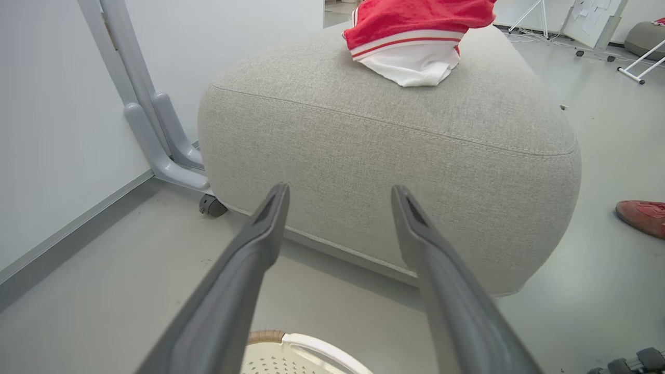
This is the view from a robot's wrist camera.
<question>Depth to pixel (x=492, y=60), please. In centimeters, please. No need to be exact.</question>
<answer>Estimated at 38 cm.</answer>
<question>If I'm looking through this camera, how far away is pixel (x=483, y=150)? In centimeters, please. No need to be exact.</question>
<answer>Close to 27 cm.</answer>
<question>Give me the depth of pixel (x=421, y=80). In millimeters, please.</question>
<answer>Pixel (x=421, y=80) sits about 308 mm away.</answer>
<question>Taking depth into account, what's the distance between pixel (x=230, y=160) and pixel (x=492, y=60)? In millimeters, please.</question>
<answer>It comes to 424 mm.</answer>
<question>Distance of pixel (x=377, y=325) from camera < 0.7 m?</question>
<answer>Yep.</answer>
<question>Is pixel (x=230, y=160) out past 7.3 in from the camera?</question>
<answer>Yep.</answer>
